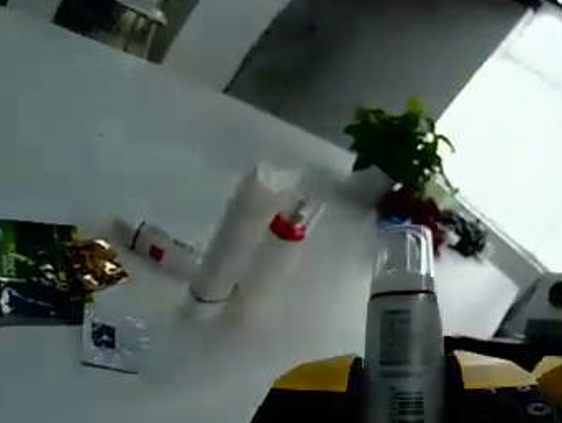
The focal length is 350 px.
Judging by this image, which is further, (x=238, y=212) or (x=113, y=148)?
(x=113, y=148)

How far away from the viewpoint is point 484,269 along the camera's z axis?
52.88 inches

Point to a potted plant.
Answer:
[400, 143]

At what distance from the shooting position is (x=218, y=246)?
30.3cm

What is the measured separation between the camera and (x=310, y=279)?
535 mm

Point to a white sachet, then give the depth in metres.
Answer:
(115, 341), 0.263 metres

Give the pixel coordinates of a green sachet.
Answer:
[12, 268]

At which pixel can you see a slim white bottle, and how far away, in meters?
(400, 346), 0.100 meters

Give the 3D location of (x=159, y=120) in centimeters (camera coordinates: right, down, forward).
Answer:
(-27.2, -18.7, 70.3)

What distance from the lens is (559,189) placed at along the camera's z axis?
1707mm

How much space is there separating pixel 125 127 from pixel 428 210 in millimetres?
912

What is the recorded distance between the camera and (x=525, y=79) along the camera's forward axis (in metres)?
1.879

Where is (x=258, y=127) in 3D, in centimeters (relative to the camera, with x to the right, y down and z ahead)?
(-8.5, -27.7, 114.3)

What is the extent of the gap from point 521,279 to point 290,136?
171.1 centimetres

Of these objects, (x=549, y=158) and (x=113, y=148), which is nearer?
(x=113, y=148)

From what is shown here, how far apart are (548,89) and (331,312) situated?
237.1cm

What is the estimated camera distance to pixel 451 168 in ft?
7.262

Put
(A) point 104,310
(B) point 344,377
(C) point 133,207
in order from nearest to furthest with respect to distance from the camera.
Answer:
(B) point 344,377 < (A) point 104,310 < (C) point 133,207

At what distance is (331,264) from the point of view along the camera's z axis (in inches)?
24.25

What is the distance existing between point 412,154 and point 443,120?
1567mm

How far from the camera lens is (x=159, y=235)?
1.223ft

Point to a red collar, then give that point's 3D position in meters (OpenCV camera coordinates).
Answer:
(292, 228), at (0.011, 0.016, 0.334)

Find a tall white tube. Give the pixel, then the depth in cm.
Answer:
(236, 235), 30.0 cm
